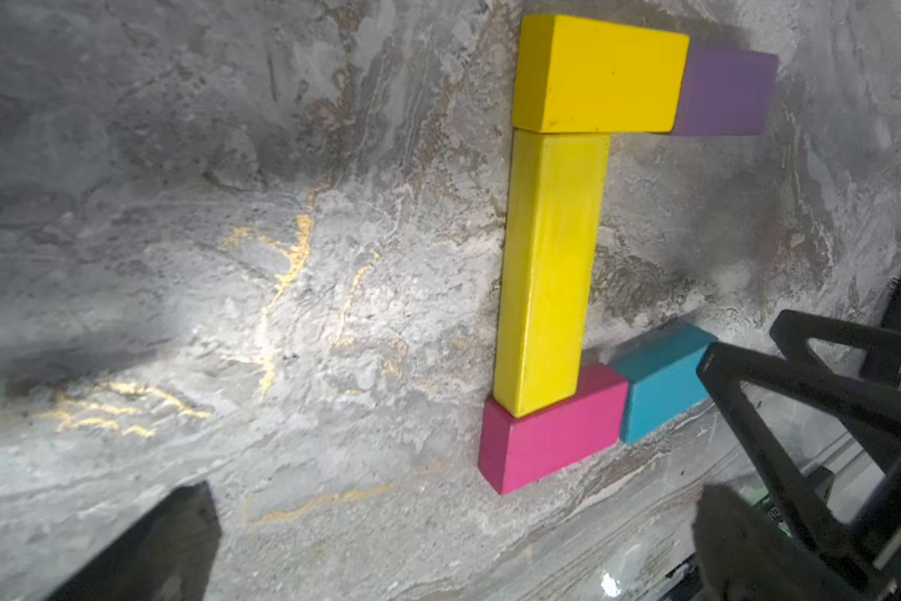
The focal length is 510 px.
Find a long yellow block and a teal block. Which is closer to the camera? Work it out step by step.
Long yellow block: pixel (559, 165), depth ~ 15.1 cm
Teal block: pixel (665, 390), depth ~ 22.0 cm
Depths: 15.1 < 22.0
Answer: long yellow block
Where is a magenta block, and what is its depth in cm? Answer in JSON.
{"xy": [528, 447], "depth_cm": 17.9}
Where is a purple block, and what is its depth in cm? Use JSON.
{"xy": [726, 92], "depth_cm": 18.6}
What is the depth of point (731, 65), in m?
0.184
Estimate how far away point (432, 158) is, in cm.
14.4
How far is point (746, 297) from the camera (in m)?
0.270
